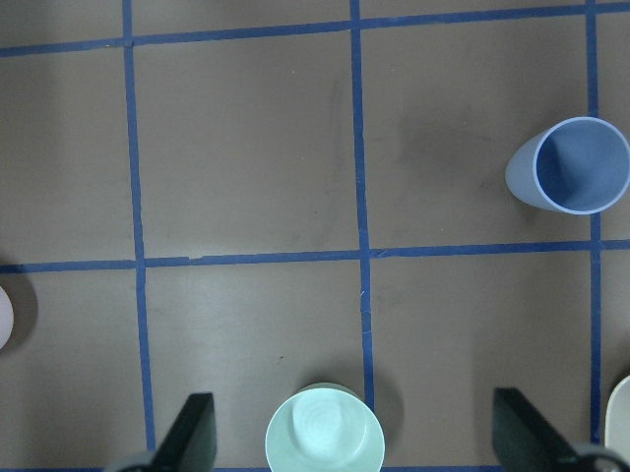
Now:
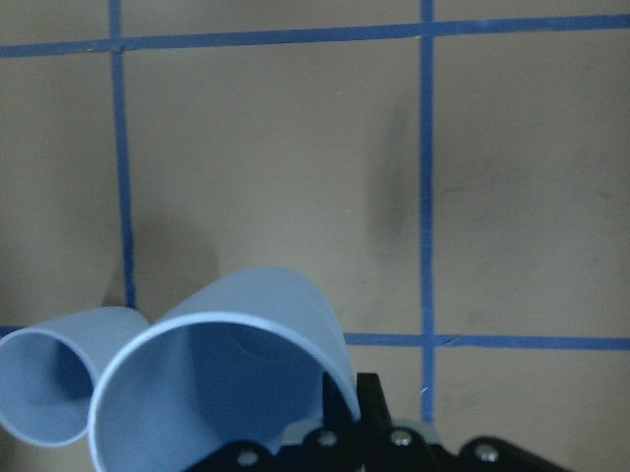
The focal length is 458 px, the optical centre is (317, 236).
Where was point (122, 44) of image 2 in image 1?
[132, 41]
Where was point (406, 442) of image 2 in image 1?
on the gripper
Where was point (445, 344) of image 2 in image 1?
[377, 256]
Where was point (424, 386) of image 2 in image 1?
[363, 290]
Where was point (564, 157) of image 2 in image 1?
[456, 113]
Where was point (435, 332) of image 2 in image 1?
[369, 247]
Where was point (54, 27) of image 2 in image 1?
[81, 29]
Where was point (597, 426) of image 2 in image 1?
[493, 314]
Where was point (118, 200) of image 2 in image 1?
[130, 156]
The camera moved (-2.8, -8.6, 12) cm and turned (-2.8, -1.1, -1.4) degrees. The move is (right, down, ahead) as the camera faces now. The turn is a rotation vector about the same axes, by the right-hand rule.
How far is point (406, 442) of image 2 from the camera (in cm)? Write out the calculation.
Match in image 1: it moves with the camera, so can't triangulate
Depth by eye ≈ 11.1 cm
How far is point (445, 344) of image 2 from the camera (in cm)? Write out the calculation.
Match in image 1: (377, 256)
Lens distortion: small
Corrected for the turn = (377, 256) rotated by (2.8, 1.1, 1.4) degrees = (386, 235)
Shift in y = 235 - 344 = -109 px
Pixels from centre = 235 - 236 = -1 px
Depth = (focal length * move down - pixels from centre * move ahead) / shift = (458 * (-8.6) - (-1) * 12) / (-109) = (-3938.8 - (-12)) / (-109) = -3926.8 / (-109) = 36.0 cm
